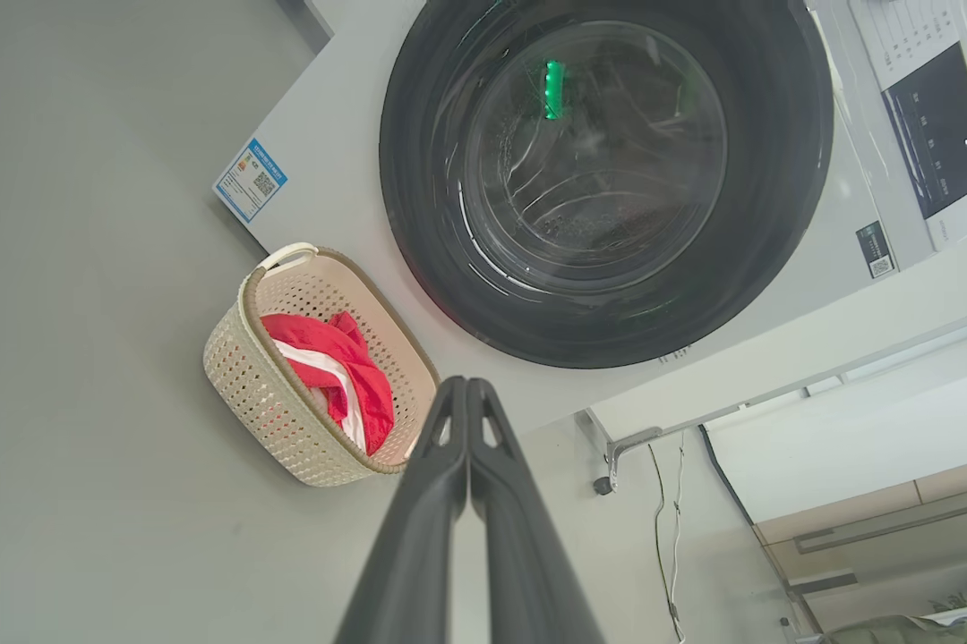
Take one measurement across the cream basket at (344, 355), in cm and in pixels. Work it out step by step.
Physical size ≈ 22.7 cm
Edge pixels: (249, 430), (397, 315)
Size in pixels = √((397 - 249)² + (430 - 315)²) = 187 px
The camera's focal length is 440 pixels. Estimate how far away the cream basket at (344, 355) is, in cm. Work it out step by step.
Distance = focal length × physical size / size in pixels = 440 × 22.7 / 187 = 53.4 cm
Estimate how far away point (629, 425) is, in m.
1.267
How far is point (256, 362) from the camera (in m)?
0.437
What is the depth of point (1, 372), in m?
0.350
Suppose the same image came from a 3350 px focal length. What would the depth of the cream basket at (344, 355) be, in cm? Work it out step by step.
Distance = focal length × physical size / size in pixels = 3350 × 22.7 / 187 = 406.7 cm
